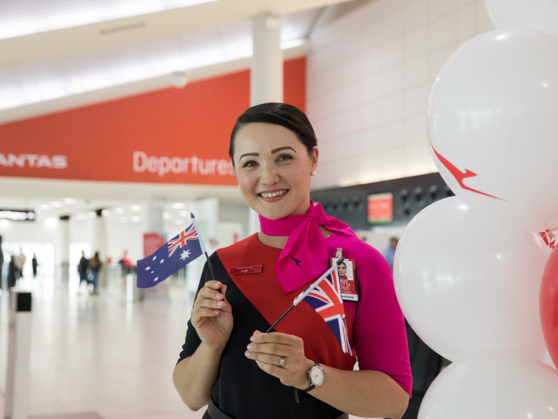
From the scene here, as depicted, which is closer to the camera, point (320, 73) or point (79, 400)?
point (79, 400)

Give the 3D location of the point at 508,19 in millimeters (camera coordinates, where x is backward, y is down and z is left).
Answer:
(-1476, -470, -567)

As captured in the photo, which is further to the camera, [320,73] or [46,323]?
[320,73]

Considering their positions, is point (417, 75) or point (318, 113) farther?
point (318, 113)

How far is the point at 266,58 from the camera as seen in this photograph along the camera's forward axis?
28.7ft

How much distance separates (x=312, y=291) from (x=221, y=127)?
12.0 m

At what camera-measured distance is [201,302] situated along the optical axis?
129 cm

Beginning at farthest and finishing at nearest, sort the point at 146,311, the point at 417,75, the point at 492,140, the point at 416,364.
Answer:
the point at 146,311 → the point at 417,75 → the point at 416,364 → the point at 492,140

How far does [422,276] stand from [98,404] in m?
4.64

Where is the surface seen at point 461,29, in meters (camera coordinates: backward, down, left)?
(-9.80, -2.94, -2.99)

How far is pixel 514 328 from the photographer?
1.28m

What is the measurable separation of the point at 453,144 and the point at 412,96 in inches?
395

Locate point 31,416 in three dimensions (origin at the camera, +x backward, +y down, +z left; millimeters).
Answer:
(-4923, 1678, 2009)

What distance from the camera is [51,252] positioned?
33.9m

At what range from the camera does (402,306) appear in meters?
1.40

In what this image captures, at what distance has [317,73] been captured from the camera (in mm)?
13758

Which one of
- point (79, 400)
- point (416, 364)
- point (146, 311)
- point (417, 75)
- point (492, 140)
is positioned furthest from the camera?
point (146, 311)

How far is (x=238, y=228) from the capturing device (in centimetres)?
2805

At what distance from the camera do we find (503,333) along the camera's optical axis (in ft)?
4.23

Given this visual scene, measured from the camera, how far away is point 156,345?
27.6 feet

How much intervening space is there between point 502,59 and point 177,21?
752cm

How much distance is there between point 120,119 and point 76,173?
55.9 inches

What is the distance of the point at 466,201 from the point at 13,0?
6.72 metres
